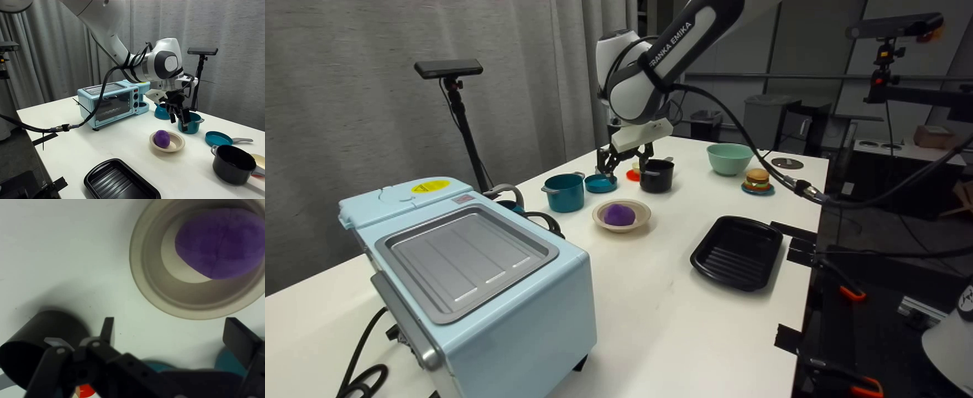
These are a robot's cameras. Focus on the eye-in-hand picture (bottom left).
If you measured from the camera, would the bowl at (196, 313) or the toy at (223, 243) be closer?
The toy.
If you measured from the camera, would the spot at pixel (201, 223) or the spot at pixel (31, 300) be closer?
The spot at pixel (201, 223).
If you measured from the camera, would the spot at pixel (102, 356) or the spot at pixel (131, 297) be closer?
The spot at pixel (102, 356).
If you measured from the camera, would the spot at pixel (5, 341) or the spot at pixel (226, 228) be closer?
The spot at pixel (226, 228).
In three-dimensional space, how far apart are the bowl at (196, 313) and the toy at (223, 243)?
9.8 cm.
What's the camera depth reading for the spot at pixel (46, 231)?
26.3 cm.
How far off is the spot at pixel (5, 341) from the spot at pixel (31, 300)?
12.6 cm.
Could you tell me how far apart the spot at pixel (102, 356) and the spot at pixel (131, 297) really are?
19.8 cm.
